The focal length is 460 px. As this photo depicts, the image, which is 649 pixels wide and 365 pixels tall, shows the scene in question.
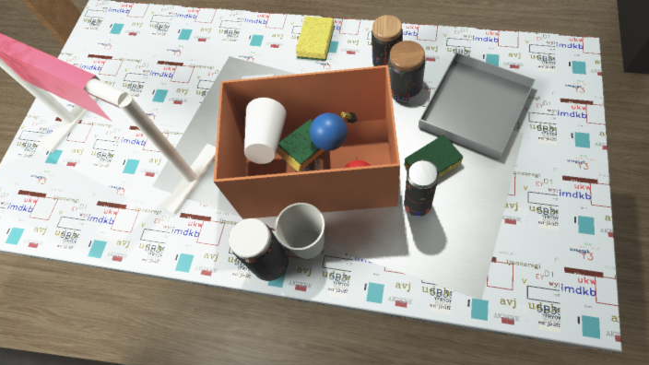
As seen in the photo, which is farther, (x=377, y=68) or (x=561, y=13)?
(x=561, y=13)

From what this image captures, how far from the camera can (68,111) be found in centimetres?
102.2

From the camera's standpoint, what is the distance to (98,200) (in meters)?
0.960

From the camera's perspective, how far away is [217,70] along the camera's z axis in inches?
42.14

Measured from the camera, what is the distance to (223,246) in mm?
885

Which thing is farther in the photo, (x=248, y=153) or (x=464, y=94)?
(x=464, y=94)

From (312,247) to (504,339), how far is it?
985 millimetres

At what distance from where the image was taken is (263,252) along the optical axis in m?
0.718

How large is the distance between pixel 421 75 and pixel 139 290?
1281 mm

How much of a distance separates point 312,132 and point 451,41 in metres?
0.448

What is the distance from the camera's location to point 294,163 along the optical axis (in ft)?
2.716

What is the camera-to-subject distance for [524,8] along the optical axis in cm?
201.8

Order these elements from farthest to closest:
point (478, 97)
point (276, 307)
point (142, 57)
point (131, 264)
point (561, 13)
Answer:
point (561, 13) > point (276, 307) > point (142, 57) > point (478, 97) > point (131, 264)

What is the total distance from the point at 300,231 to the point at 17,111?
5.973ft

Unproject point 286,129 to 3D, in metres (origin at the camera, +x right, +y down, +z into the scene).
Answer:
(-0.080, -0.111, 0.976)

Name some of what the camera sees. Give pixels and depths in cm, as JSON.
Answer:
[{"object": "sponge", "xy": [314, 38], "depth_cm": 104.4}, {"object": "cup", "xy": [300, 229], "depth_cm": 86.9}, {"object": "can", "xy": [420, 187], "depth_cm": 74.6}]

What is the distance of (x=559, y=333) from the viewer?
2.455ft

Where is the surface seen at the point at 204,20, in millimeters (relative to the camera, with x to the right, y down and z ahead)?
(-293, -394, 1142)
